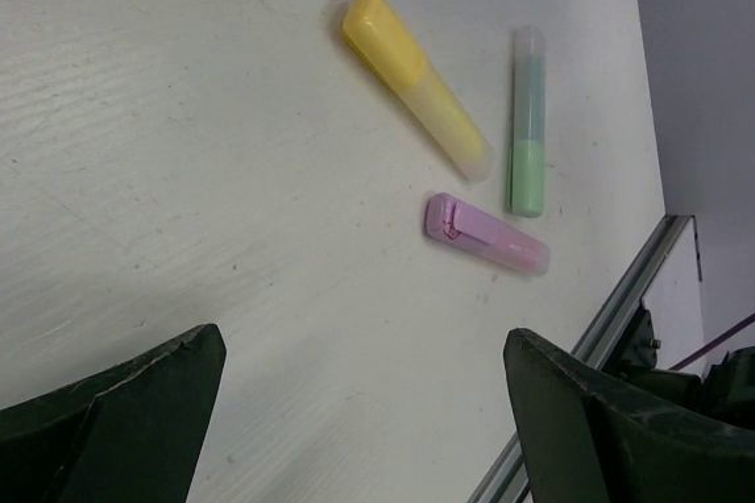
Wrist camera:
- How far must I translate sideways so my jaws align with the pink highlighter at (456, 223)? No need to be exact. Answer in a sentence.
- I'd say 0.04 m right.
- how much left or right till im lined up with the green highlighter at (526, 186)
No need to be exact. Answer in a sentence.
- I'd say 0.09 m right.
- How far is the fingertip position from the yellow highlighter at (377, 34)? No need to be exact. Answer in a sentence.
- Distance is 0.14 m.
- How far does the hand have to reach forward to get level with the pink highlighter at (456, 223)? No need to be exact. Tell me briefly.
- About 0.11 m.
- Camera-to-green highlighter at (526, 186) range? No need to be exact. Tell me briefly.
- About 0.31 m from the camera.
